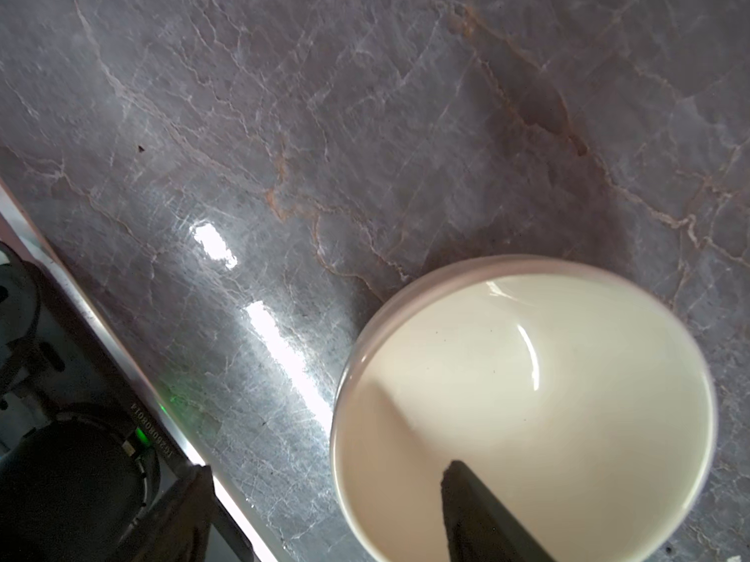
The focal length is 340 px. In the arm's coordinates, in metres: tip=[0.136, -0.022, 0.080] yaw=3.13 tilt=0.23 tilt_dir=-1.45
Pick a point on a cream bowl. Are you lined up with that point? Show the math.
Cream bowl: pixel (521, 367)
Where the gripper would land: (328, 451)
Error right in the image ≈ 0.092 m
Error up in the image ≈ -0.001 m
Image right, in the arm's axes = (cos(yaw), sin(yaw)) = (cos(3.13), sin(3.13)) = (-1.000, 0.012)
Image up, in the arm's axes = (-sin(yaw), cos(yaw)) = (-0.012, -1.000)
Move = error right * image right + error up * image up = 0.092 * (-1.000, 0.012) + (-0.001) * (-0.012, -1.000) = (-0.092, 0.002) m
Target = tip + move = (0.136, -0.022) + (-0.092, 0.002) = (0.044, -0.020) m
Length of the move = sqrt((-0.092)^2 + 0.002^2) = 0.092 m
Lined up (within 0.02 m)? 0.092 >= 0.02, so no
